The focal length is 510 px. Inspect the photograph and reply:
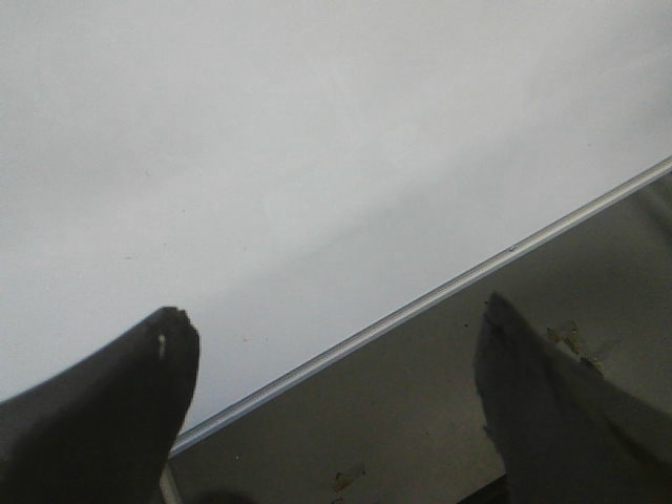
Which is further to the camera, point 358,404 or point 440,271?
point 358,404

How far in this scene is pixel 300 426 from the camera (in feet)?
3.53

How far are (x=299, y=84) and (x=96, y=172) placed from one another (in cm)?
13.3

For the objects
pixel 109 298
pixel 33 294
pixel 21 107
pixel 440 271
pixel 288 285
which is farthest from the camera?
pixel 440 271

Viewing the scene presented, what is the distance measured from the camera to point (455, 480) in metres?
1.00

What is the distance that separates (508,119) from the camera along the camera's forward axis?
0.40 meters

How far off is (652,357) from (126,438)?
47.20 inches

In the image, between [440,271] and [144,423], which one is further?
[440,271]

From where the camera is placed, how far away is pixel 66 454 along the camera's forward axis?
0.07m

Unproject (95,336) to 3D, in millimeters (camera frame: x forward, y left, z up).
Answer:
(360, 168, -75)

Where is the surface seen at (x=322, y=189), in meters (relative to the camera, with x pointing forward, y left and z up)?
(0.368, 0.010, 0.028)

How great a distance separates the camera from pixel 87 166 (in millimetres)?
301

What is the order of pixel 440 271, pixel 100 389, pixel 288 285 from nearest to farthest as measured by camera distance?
pixel 100 389 < pixel 288 285 < pixel 440 271

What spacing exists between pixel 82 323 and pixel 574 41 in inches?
15.84

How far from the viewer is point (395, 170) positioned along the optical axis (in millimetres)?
382

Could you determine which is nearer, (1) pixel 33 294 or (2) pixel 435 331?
(1) pixel 33 294

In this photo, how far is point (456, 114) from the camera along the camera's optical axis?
1.231 ft

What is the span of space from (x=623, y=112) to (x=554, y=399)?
426 millimetres

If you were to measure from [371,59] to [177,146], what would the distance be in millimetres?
133

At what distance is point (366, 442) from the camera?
1.05 m

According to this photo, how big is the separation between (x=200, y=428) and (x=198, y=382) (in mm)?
51

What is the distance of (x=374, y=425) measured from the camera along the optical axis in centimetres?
106.2

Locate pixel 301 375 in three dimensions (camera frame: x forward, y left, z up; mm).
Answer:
(455, 31, -129)
